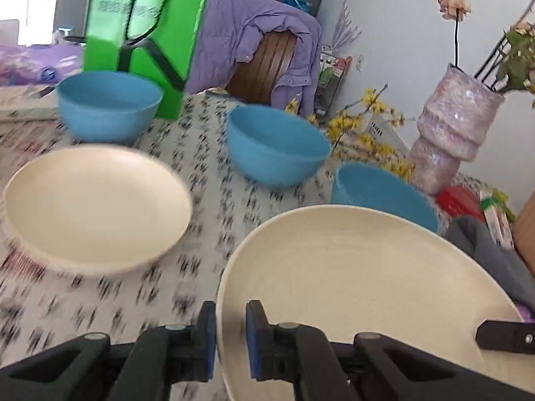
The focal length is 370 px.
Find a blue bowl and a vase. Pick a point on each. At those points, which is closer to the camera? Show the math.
Blue bowl: pixel (271, 156), depth ≈ 42.9 cm
Vase: pixel (456, 118), depth ≈ 54.1 cm
Compare the depths: 42.9 < 54.1
Closer to the camera: blue bowl
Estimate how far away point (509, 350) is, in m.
0.17
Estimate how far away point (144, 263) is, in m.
0.31
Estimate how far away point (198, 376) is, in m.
0.10
